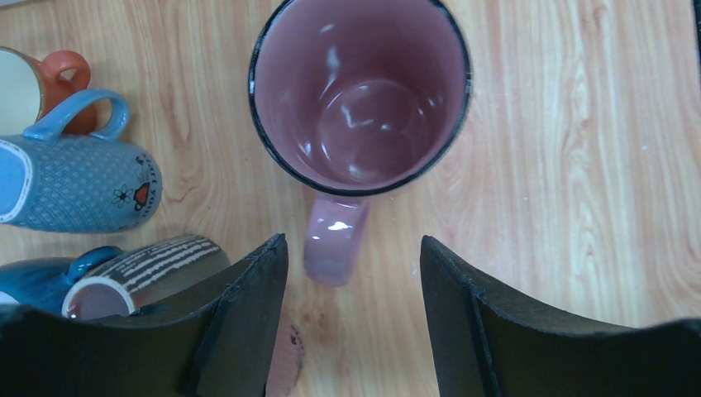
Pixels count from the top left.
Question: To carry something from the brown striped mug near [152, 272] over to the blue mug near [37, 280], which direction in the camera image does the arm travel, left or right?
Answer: left

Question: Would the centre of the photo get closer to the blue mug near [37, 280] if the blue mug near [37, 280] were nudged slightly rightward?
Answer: yes

